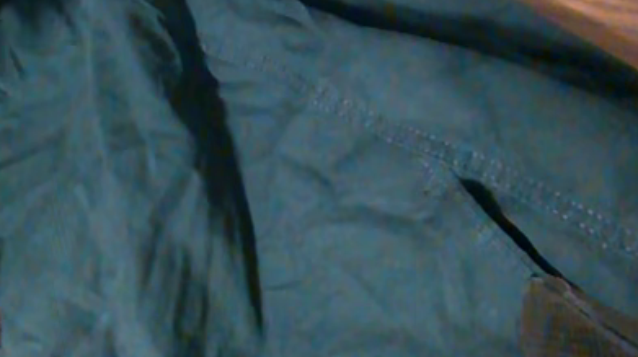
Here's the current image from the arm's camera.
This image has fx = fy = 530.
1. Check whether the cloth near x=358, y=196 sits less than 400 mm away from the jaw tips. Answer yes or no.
yes
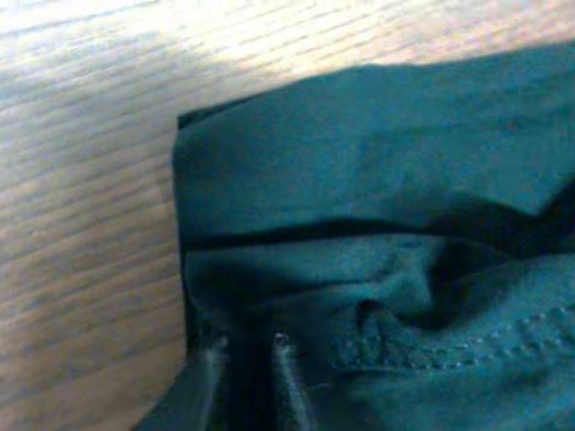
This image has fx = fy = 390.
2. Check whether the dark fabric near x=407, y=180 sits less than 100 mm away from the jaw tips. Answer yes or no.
yes
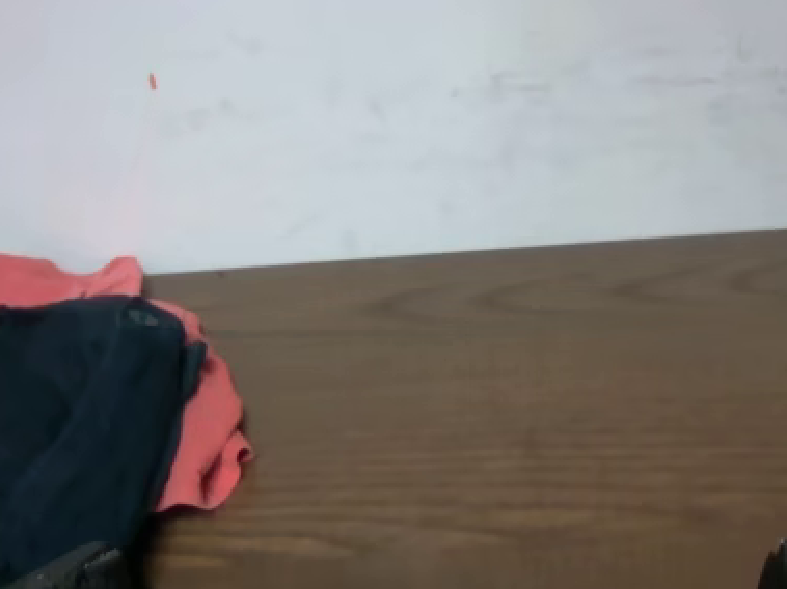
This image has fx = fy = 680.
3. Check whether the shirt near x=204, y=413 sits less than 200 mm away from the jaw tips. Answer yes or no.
no
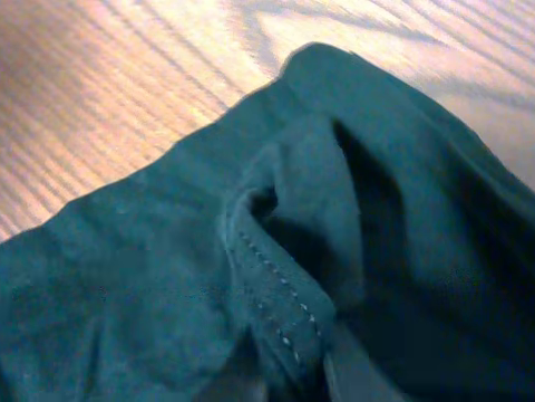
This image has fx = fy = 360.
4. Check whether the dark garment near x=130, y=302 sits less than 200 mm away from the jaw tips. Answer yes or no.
yes
